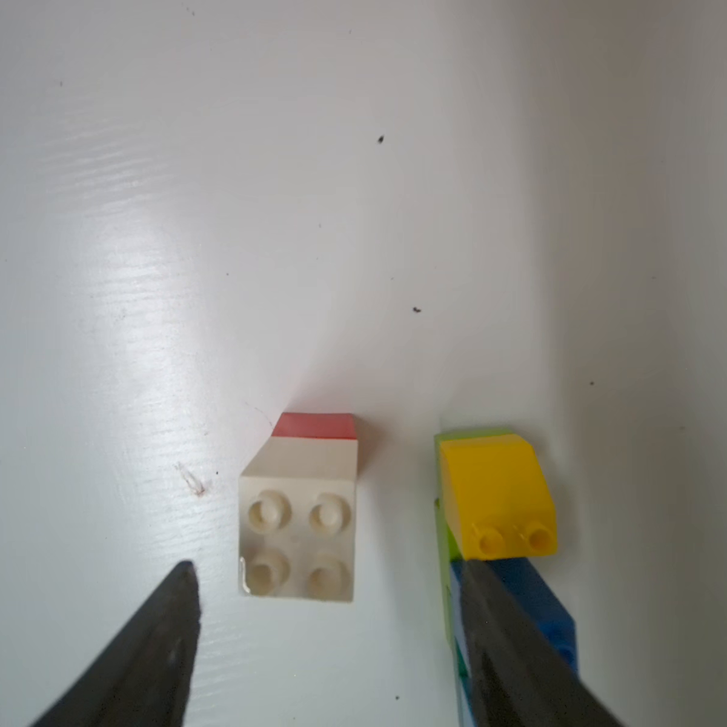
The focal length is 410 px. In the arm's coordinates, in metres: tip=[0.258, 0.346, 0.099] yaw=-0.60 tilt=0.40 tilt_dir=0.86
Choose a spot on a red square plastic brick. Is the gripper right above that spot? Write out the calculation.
Red square plastic brick: at (298, 425)
Going straight down, the gripper lands at: (337, 564)
Offset right in the picture ≈ -0.010 m
Offset up in the picture ≈ 0.022 m
Picture right, in the arm's axes = (cos(yaw), sin(yaw)) = (cos(-0.60), sin(-0.60)) = (0.825, -0.565)
Picture up, in the arm's axes = (-sin(yaw), cos(yaw)) = (0.565, 0.825)
Move = offset right × picture right + offset up × picture up = -0.010 × (0.825, -0.565) + 0.022 × (0.565, 0.825) = (0.004, 0.024) m
Goal = tip + move = (0.258, 0.346) + (0.004, 0.024) = (0.262, 0.370) m
Distance to move = √(0.004² + 0.024²) = 0.024 m
Lined up (within 0.02 m)? 0.024 ≥ 0.02, so no
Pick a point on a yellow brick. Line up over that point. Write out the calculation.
Yellow brick: at (496, 498)
Going straight down, the gripper lands at: (337, 564)
Offset right in the picture ≈ 0.057 m
Offset up in the picture ≈ 0.004 m
Picture right, in the arm's axes = (cos(yaw), sin(yaw)) = (cos(-0.60), sin(-0.60)) = (0.825, -0.565)
Picture up, in the arm's axes = (-sin(yaw), cos(yaw)) = (0.565, 0.825)
Move = offset right × picture right + offset up × picture up = 0.057 × (0.825, -0.565) + 0.004 × (0.565, 0.825) = (0.049, -0.029) m
Goal = tip + move = (0.258, 0.346) + (0.049, -0.029) = (0.307, 0.317) m
Distance to move = √(0.049² + (-0.029)²) = 0.057 m
Lined up to begin with (within 0.02 m)? 0.057 ≥ 0.02, so no
